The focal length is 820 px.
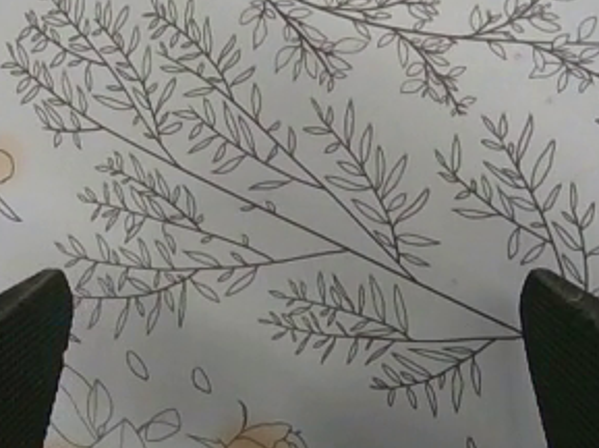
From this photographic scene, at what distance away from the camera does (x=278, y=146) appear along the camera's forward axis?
17.4 centimetres

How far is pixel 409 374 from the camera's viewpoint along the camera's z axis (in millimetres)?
171

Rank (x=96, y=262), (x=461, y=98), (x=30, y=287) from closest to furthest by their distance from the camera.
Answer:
(x=30, y=287) < (x=461, y=98) < (x=96, y=262)

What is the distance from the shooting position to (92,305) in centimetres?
18.7

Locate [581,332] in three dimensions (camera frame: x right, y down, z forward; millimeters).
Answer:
(41, 16, 120)

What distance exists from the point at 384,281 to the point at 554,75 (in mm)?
54

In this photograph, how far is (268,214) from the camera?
17.6 centimetres

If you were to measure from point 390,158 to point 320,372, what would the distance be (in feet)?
0.157

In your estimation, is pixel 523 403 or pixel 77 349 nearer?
pixel 523 403

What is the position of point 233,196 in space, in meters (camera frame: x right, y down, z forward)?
(-0.014, -0.006, 0.177)

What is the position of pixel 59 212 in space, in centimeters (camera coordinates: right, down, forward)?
(-5.5, -0.3, 18.8)

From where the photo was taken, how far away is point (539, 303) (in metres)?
0.142

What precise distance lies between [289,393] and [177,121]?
6.4 cm

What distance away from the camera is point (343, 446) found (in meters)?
0.175

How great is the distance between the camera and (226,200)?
0.178 m

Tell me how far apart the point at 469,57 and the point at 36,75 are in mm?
98

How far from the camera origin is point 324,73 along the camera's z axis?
0.171 meters

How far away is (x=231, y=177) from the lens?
0.177m

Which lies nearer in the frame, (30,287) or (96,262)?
(30,287)

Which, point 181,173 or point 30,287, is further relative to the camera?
point 181,173

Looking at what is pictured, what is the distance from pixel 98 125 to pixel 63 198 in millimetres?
19

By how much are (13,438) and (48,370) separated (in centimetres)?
1.8

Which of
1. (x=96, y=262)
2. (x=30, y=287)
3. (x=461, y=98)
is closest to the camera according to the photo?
(x=30, y=287)
